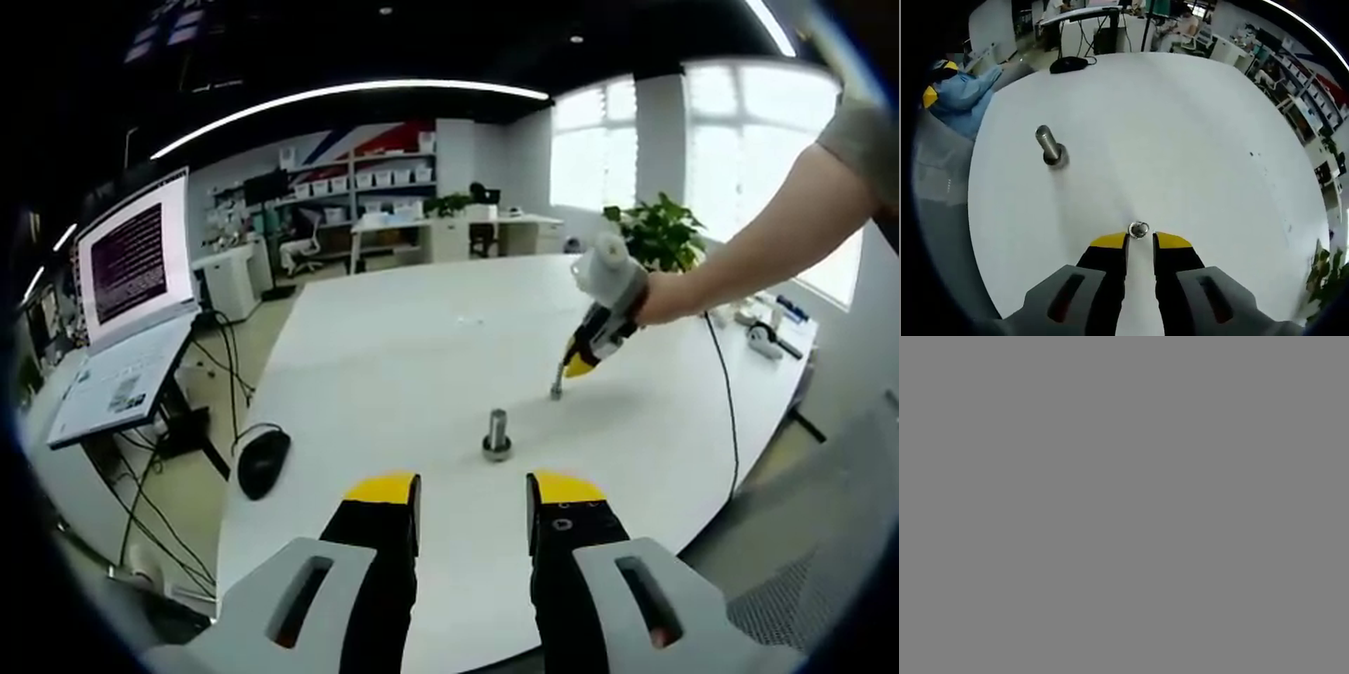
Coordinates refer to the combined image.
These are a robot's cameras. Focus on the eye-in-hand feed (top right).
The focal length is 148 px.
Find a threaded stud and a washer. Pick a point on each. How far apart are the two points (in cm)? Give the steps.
Threaded stud: pixel (1049, 144), depth ≈ 15.2 cm
Washer: pixel (1139, 230), depth ≈ 16.5 cm
Difference in the image plane ≈ 14.6 cm
Depth difference = 16.5 - 15.2 = 1.3 cm
Total distance = √(difference in the image plane² + depth difference²) = √(14.6² + 1.3²) = 14.7 cm
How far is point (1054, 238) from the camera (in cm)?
14.8
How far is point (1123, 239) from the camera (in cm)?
9.3
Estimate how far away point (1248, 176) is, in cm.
22.6
